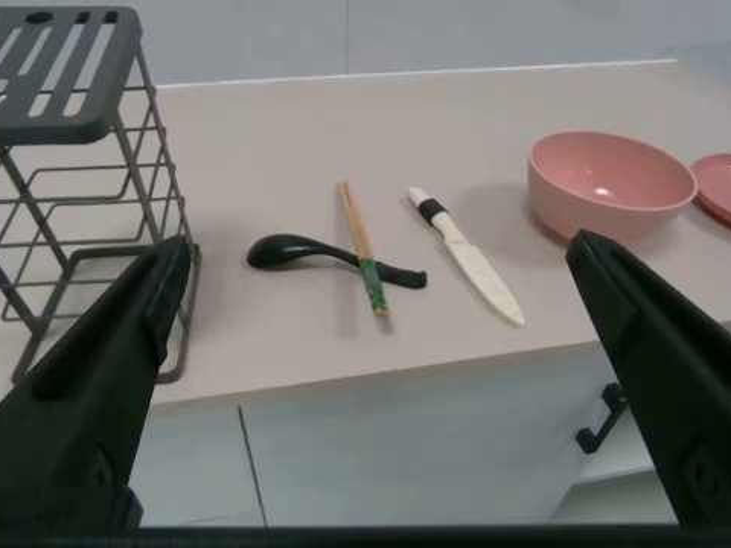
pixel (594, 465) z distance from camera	27.9 in
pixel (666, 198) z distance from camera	19.2 in
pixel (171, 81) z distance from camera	30.6 in
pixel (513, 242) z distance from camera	19.8 in
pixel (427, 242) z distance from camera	19.6 in
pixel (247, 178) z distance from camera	22.7 in
